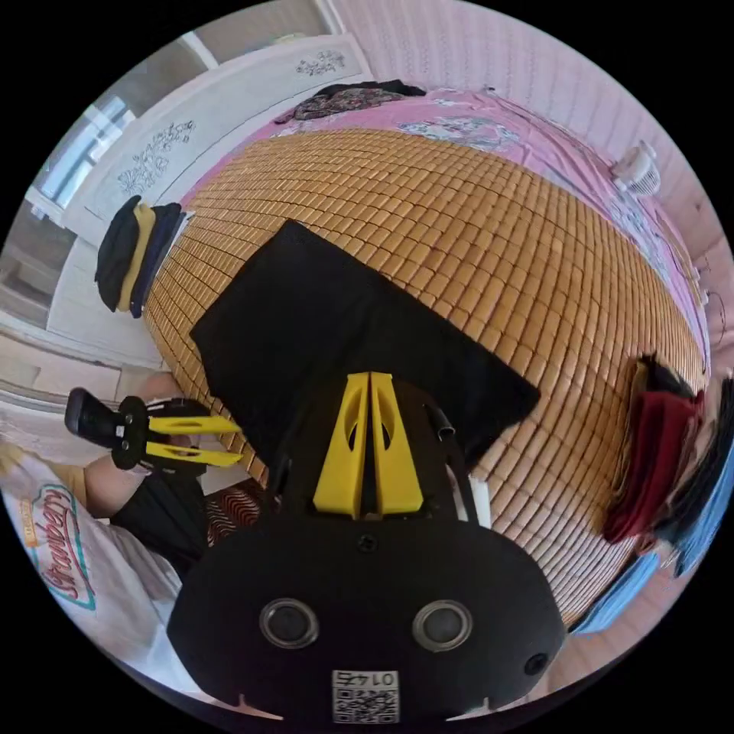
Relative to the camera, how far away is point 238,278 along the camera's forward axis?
0.393m

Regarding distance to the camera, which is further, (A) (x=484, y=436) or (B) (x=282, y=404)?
(B) (x=282, y=404)

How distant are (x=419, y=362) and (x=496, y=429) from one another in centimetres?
14.5

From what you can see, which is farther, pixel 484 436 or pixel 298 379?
pixel 298 379

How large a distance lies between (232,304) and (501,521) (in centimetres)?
62.0

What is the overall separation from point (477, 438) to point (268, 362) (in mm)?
344

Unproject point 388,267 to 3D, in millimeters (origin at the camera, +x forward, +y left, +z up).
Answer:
(344, -34, 185)

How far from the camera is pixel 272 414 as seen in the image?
324 millimetres

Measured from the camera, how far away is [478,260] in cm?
31.7

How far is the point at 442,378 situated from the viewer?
0.940 ft

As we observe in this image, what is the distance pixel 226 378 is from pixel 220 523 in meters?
0.438

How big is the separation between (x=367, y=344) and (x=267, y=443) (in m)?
0.226

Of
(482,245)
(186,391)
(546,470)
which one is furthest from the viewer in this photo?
(186,391)

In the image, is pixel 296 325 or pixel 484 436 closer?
pixel 484 436

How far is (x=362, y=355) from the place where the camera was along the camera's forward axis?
31.2 cm

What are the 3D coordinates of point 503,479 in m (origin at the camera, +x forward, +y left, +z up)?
(0.249, -0.193, -0.150)

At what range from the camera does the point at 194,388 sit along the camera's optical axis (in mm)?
377

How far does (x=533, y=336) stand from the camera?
0.897 ft

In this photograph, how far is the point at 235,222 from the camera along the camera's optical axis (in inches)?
17.86

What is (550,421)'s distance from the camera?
0.246m

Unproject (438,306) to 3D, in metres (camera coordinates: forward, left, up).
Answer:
(0.315, -0.109, 0.105)

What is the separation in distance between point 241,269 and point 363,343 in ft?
1.132

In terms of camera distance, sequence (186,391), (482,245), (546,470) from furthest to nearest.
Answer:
(186,391) > (482,245) > (546,470)
